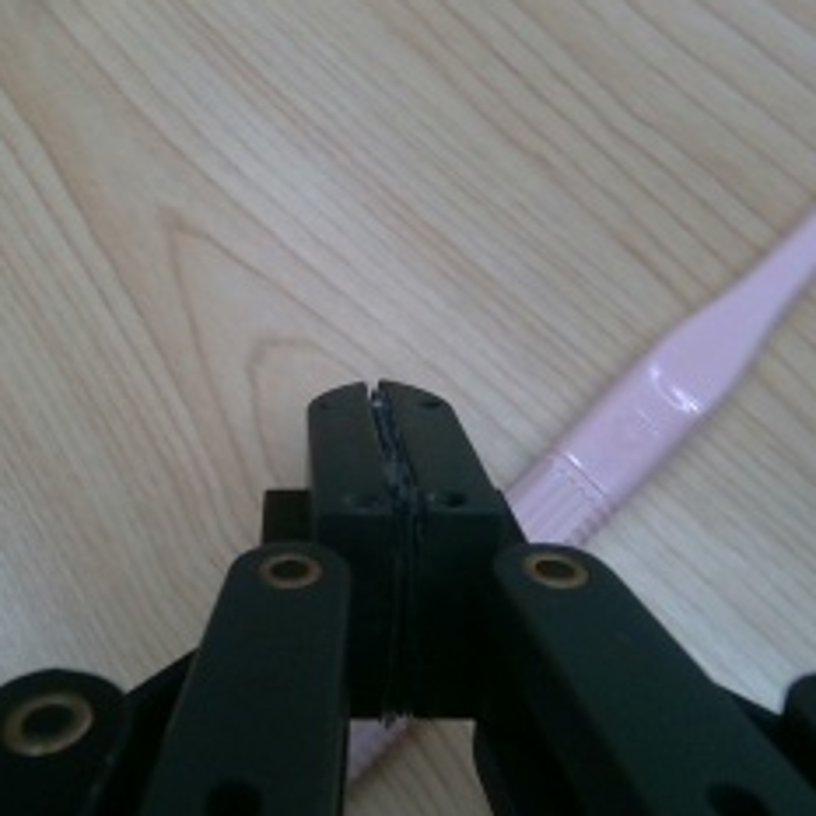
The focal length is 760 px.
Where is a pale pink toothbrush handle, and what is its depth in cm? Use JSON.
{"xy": [579, 481], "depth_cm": 11.3}
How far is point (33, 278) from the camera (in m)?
0.135
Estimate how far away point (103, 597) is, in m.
0.114
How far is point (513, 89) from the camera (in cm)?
13.7
